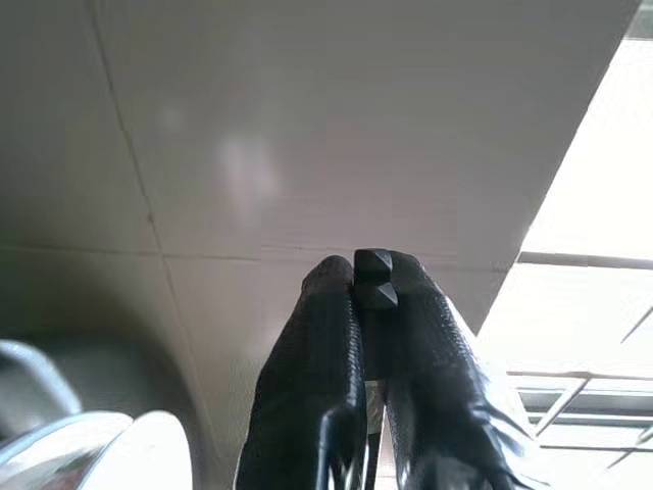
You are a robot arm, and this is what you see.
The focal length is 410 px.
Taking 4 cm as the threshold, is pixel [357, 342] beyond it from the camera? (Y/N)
Y

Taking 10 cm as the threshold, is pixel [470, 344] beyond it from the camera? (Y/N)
N

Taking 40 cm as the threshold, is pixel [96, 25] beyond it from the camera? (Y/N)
N

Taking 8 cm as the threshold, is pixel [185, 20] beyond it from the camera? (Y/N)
Y

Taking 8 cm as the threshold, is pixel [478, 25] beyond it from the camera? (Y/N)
Y

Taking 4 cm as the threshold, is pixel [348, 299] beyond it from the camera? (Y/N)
Y

